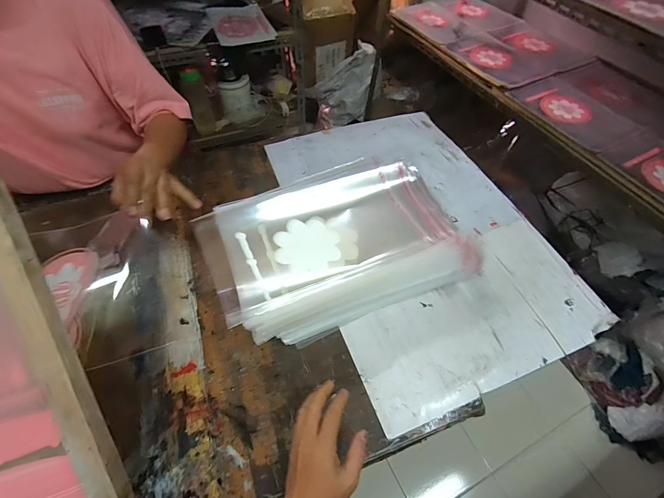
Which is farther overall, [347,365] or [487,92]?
[487,92]

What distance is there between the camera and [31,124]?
66.3 cm

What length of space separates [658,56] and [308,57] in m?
1.357

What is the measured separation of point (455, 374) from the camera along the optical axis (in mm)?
536

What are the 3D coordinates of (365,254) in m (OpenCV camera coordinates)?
(0.060, 0.009, 0.598)

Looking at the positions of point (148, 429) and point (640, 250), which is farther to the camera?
point (640, 250)

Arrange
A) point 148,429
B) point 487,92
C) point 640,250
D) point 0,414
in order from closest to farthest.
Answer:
point 0,414
point 148,429
point 487,92
point 640,250

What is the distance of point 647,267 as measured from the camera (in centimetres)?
146.0

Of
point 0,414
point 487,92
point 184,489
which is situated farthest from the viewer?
point 487,92

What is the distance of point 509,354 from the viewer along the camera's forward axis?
553mm

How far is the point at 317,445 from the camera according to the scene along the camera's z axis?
39.1 centimetres

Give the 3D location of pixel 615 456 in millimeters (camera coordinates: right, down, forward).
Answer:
(1006, 738, 1193)

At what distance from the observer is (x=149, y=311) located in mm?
632

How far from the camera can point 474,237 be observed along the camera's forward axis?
69.1cm

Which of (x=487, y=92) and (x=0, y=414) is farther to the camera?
(x=487, y=92)

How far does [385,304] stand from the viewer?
597mm

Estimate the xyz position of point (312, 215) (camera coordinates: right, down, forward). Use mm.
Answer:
(-37, -63, 640)

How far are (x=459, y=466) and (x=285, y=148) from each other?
1.205m

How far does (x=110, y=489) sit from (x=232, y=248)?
0.358 meters

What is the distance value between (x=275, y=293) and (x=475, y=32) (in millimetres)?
1832

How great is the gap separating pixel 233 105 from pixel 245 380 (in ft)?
4.829

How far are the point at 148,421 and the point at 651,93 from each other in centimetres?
173.8

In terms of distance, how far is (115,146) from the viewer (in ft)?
2.474
